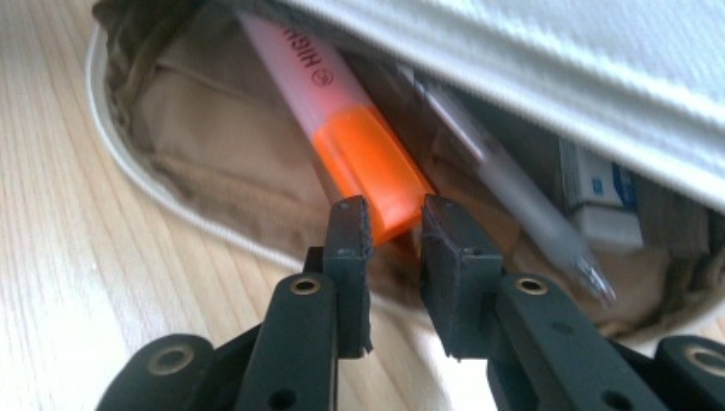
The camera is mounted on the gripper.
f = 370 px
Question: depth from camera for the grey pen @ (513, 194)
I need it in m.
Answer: The camera is 0.115 meters from the grey pen @ (513, 194).

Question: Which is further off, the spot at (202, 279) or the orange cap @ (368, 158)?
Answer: The spot at (202, 279) is more distant.

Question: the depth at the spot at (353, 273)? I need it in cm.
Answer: Maybe 7.2 centimeters.

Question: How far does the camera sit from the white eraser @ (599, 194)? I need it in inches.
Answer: Maybe 4.5 inches.

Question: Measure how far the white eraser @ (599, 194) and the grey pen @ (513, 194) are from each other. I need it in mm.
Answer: Roughly 27 millimeters.

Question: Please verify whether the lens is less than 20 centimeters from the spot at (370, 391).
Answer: Yep.

